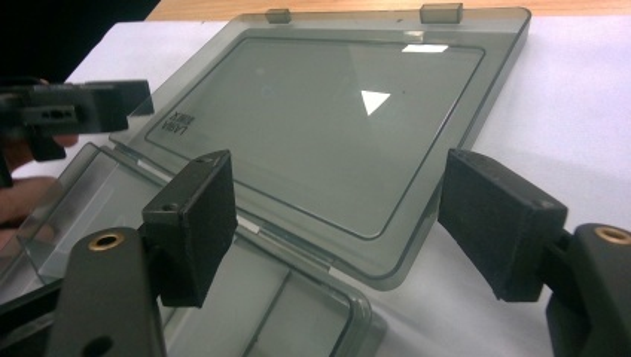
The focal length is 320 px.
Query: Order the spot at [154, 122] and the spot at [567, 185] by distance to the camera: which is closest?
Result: The spot at [567, 185].
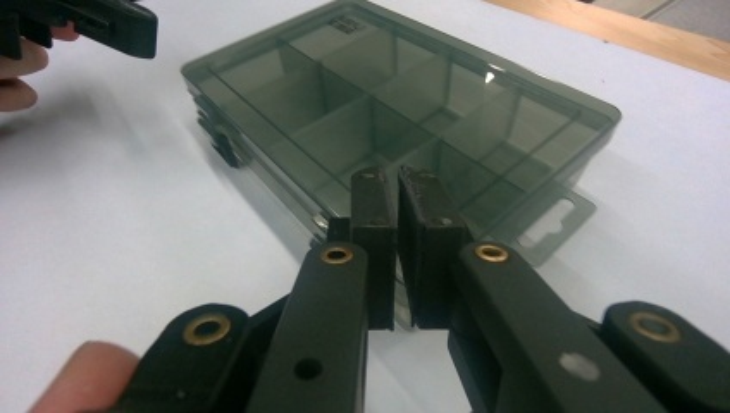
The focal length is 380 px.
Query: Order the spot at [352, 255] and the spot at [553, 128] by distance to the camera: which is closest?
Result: The spot at [352, 255].
